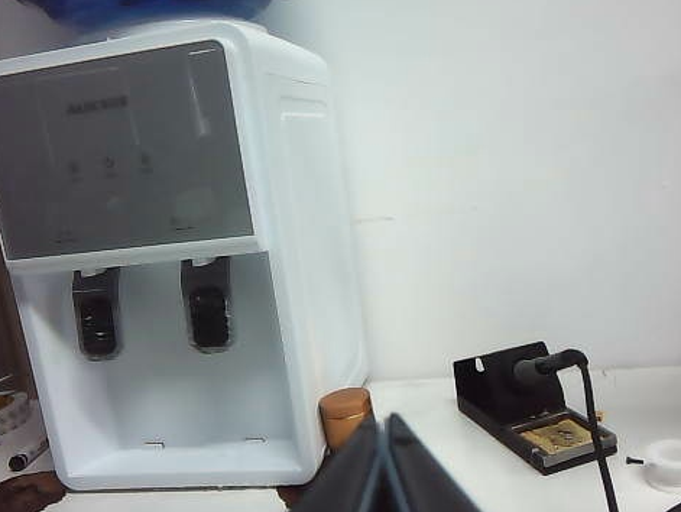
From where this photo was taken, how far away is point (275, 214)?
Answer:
Around 52.5 centimeters.
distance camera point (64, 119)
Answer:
Around 52.9 centimeters.
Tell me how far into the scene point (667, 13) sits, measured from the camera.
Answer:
About 66.1 centimeters from the camera.
